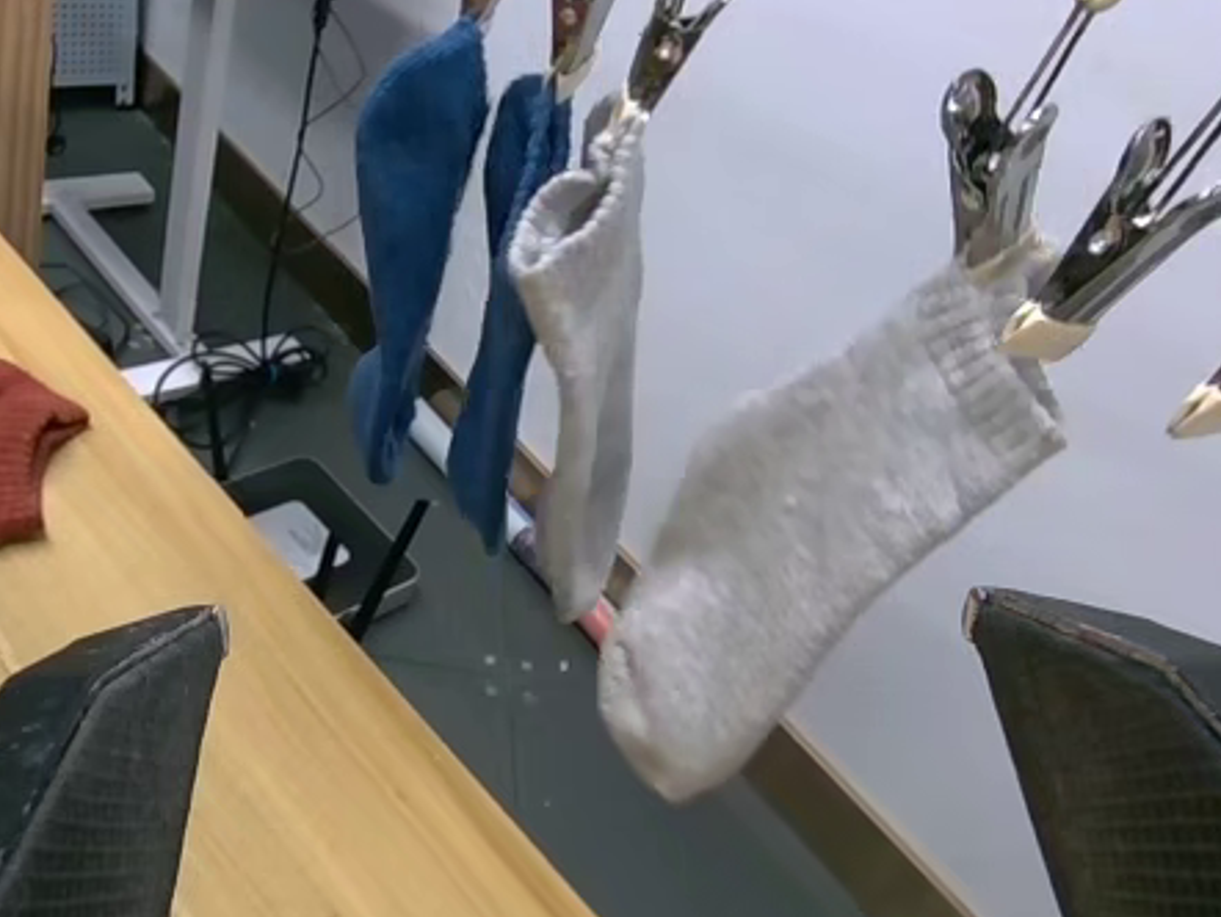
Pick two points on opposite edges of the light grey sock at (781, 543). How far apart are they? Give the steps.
Real span ≈ 15.5 cm
Endpoints: (606, 719), (1001, 324)
Span in the image = sqrt((1001 - 606)^2 + (719 - 324)^2) = 559 px
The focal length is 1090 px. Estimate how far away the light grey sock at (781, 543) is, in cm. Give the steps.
Depth = focal length * real span / span in the image = 1090 * 15.5 / 559 = 30.2 cm
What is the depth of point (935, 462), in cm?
26.9
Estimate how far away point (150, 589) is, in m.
0.35
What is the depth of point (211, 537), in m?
0.37
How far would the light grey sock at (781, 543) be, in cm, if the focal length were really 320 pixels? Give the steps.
Depth = focal length * real span / span in the image = 320 * 15.5 / 559 = 8.9 cm
